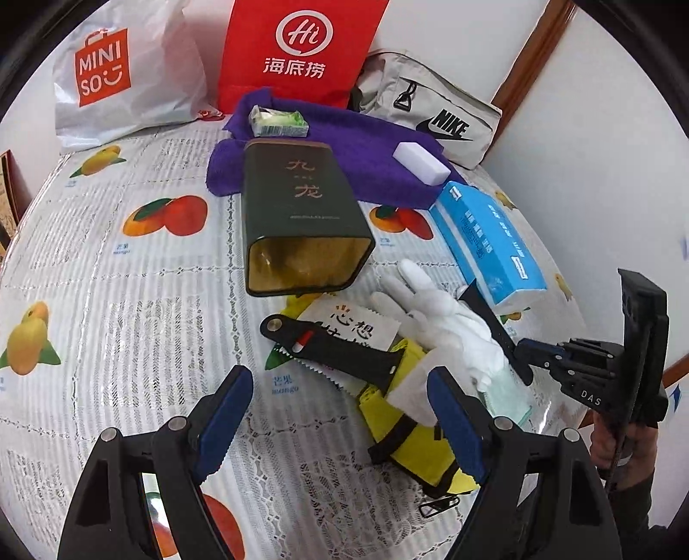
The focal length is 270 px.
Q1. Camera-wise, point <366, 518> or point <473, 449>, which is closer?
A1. Point <473, 449>

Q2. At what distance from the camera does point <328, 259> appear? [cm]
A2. 16.8 centimetres

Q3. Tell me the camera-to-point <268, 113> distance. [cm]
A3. 28.4 centimetres

